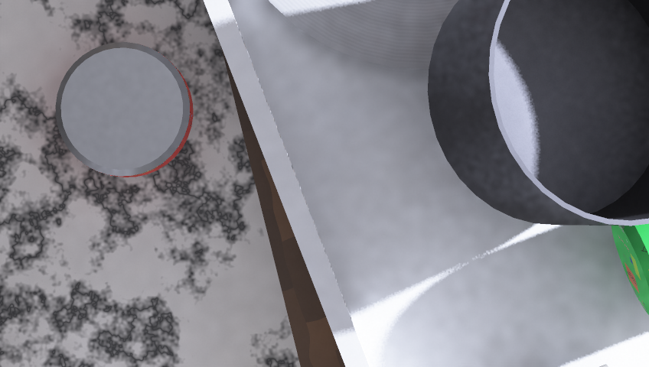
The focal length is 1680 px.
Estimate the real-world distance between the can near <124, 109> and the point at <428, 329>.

241 mm

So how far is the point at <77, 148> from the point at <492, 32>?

286 mm

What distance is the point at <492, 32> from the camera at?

927 mm

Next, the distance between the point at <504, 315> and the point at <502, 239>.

49 mm

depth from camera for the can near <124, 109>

1056 mm

